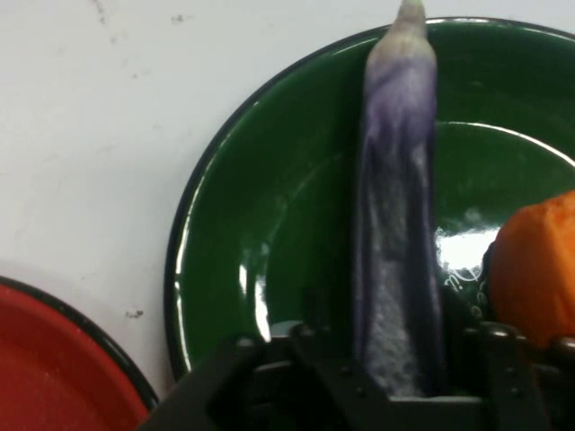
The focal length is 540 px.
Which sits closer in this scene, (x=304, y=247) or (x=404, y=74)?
(x=404, y=74)

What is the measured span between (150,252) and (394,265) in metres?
0.11

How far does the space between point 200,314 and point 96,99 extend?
0.14 meters

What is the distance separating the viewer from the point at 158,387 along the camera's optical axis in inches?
8.77

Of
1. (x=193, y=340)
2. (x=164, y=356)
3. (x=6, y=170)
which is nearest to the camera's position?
(x=193, y=340)

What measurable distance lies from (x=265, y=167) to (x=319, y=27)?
0.318 ft

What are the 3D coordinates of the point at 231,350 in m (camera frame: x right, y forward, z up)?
(-0.014, 0.130, -0.033)

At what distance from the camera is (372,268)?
19.2cm

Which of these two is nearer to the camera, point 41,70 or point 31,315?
point 31,315

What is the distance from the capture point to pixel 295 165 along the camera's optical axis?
0.802 ft

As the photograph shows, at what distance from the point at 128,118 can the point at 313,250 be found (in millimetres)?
119

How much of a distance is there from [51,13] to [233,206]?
0.577 feet

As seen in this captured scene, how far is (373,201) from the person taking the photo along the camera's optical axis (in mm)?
200

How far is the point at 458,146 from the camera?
0.825ft

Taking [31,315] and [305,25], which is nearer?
[31,315]

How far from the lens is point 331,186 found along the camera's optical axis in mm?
247

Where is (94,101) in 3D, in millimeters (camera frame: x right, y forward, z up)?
(-100, 282, 59)

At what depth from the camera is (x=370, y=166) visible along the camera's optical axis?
0.20 meters

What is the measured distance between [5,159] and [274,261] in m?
0.15

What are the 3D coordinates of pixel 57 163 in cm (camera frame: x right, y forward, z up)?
(-11.3, 26.9, 2.5)

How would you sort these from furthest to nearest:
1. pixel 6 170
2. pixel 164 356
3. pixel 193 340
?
pixel 6 170, pixel 164 356, pixel 193 340

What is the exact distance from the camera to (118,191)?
260 mm

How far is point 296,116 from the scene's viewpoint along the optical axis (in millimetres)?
237
